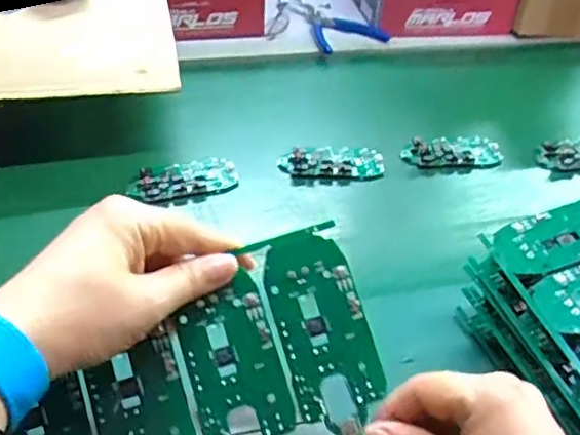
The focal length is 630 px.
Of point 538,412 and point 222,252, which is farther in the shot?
point 222,252

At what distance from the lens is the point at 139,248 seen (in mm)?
280

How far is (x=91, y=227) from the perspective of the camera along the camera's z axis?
274 mm

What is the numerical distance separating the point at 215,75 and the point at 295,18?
0.13m

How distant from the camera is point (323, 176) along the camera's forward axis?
0.58 meters

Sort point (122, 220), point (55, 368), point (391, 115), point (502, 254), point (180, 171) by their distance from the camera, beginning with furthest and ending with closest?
point (391, 115)
point (180, 171)
point (502, 254)
point (122, 220)
point (55, 368)

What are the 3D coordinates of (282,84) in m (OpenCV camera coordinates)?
(-0.009, -0.164, 0.773)

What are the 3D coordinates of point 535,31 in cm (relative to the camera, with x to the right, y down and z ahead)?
(30.7, -23.3, 78.7)

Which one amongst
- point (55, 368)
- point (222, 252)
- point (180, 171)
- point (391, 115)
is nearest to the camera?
point (55, 368)

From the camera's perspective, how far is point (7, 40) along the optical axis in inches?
21.70

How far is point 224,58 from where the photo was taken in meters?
0.76

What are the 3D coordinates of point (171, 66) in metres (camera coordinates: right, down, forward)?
(-0.107, -0.137, 0.564)

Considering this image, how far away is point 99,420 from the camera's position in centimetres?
29.9

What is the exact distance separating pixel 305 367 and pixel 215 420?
5.1 centimetres

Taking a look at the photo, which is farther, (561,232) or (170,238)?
(561,232)

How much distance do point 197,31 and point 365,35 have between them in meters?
0.21

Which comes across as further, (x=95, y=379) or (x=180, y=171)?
(x=180, y=171)

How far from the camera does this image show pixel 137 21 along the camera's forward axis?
0.58 meters

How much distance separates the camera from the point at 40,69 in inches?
21.42

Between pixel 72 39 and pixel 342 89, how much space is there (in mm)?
331

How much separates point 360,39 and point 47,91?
409 mm

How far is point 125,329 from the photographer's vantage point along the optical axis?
262 mm

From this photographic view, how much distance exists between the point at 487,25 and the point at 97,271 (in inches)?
27.35
